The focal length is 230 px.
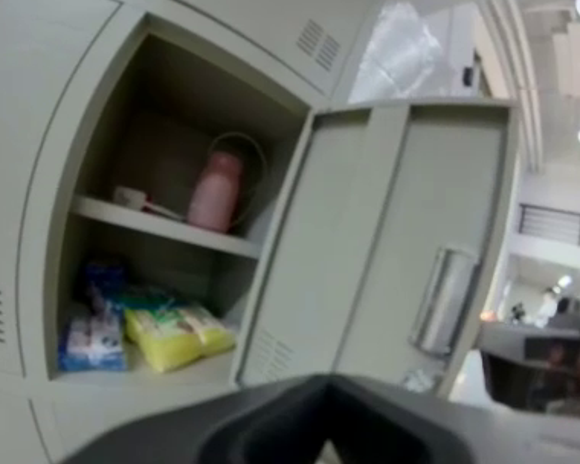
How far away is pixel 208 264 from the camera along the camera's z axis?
62.0 cm

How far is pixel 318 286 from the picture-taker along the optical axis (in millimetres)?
259

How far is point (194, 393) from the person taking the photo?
0.880 feet

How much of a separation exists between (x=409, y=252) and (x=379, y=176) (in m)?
0.090

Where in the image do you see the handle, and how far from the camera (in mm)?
[447,299], 178 mm

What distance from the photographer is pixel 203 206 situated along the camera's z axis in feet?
1.287

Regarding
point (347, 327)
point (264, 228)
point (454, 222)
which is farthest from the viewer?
point (264, 228)

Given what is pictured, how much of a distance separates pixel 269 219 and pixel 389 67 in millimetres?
452

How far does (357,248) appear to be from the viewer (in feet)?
0.774

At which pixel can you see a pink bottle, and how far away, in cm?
[215,186], 39.8 cm

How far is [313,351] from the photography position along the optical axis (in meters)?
0.240

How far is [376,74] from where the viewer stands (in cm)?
43.6

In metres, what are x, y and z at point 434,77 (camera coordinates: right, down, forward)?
(0.421, -0.499, 0.564)

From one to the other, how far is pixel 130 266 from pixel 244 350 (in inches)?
15.87

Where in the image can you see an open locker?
(180,222)

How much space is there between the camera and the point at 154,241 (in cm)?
54.6

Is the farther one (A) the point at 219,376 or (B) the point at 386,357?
(A) the point at 219,376

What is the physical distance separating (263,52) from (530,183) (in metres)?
6.292

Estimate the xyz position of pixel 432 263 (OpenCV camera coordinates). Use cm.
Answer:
(14.0, 2.8, 19.6)

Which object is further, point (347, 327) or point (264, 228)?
point (264, 228)
